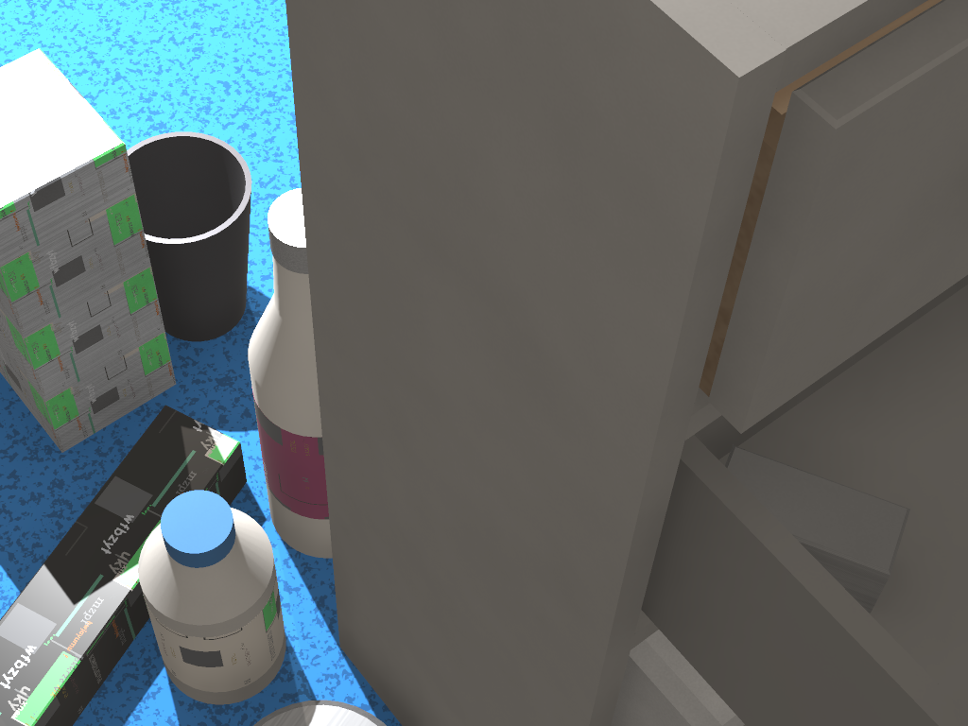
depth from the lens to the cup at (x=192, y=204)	889 mm
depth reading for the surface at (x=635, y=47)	329 mm
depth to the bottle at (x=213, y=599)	712 mm
